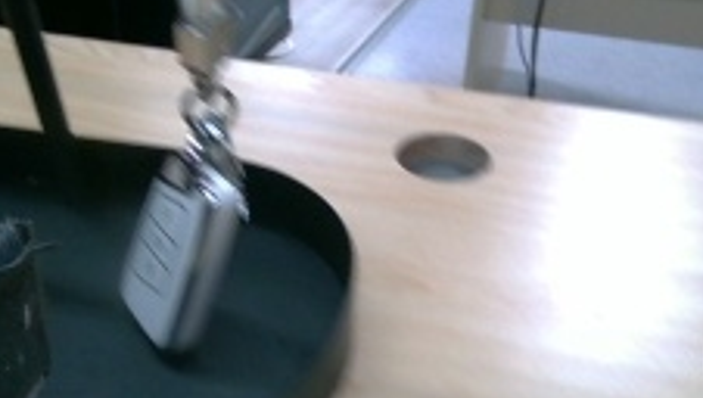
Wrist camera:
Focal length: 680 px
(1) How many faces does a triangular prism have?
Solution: Five faces
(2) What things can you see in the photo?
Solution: A silver key fob on metal rings, a dark rounded tray, a light wooden tabletop with a round hole, and a dark cable in the background.
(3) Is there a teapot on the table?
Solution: No, there isn't a teapot on the table.
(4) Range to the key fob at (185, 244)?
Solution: 21.2cm
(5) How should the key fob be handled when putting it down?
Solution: Lower it gently until it rests flat, then let go, taking care not to press its buttons.
